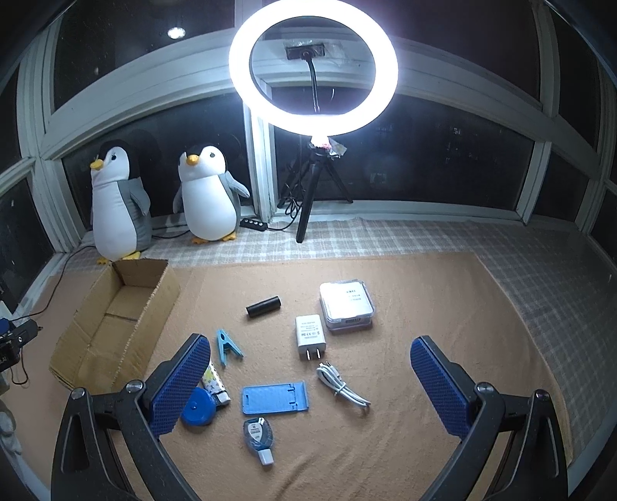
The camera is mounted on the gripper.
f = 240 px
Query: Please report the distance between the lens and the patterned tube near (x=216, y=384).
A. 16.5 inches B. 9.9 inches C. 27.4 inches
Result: B
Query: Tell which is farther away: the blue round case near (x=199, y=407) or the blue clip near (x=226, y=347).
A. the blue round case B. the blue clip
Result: B
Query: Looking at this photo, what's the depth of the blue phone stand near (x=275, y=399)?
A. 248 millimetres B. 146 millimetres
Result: A
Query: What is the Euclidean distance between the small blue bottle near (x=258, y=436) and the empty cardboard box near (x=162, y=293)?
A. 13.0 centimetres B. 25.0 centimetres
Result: B
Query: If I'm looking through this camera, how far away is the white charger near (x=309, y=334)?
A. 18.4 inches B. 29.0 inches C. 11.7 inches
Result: C
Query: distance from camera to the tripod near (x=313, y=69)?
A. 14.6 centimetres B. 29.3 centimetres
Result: B
